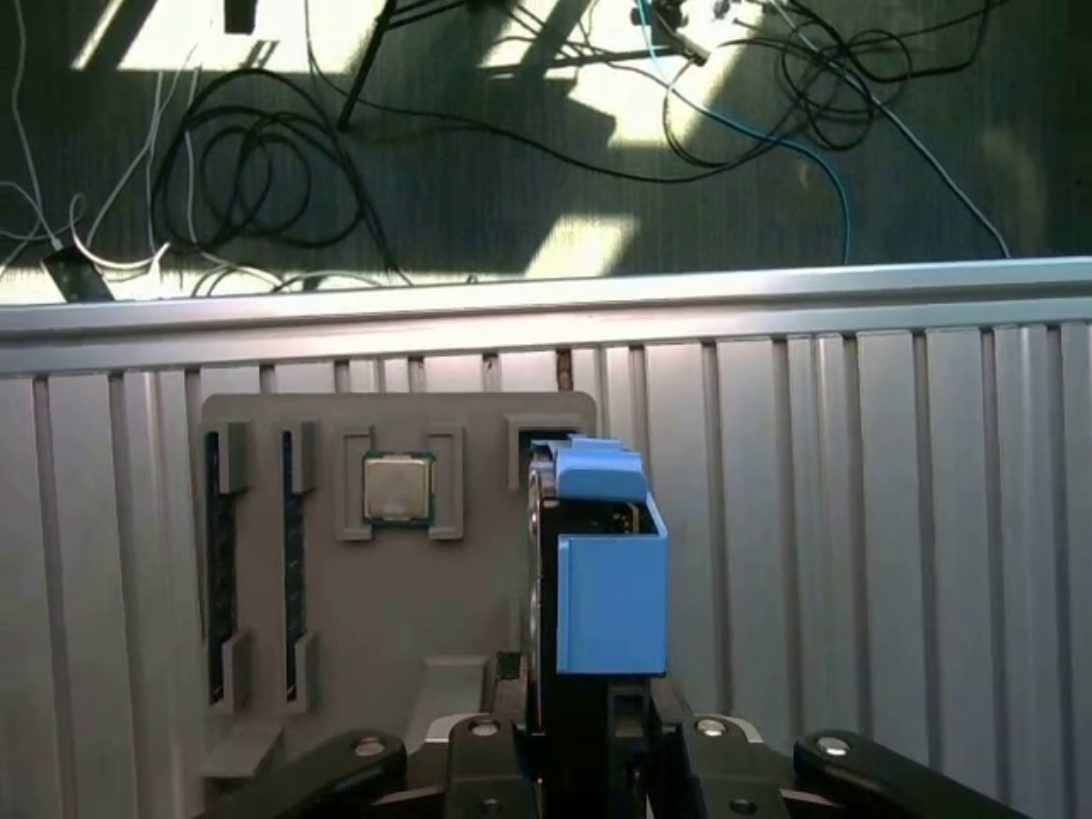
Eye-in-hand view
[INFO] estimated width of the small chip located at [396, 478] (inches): 1.4
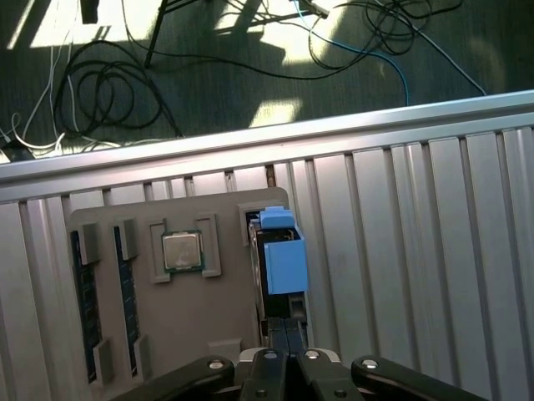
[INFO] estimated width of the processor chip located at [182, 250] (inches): 1.4
